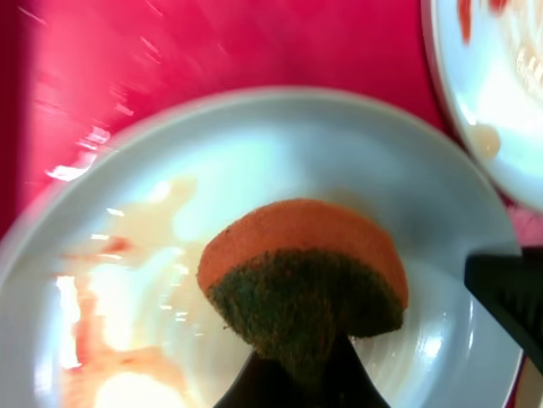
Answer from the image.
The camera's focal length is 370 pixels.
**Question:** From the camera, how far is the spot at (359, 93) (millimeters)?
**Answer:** 127 mm.

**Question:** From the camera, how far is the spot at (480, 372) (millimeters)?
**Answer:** 153 mm.

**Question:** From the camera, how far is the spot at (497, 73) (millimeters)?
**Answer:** 128 mm.

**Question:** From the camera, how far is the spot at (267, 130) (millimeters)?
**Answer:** 124 mm.

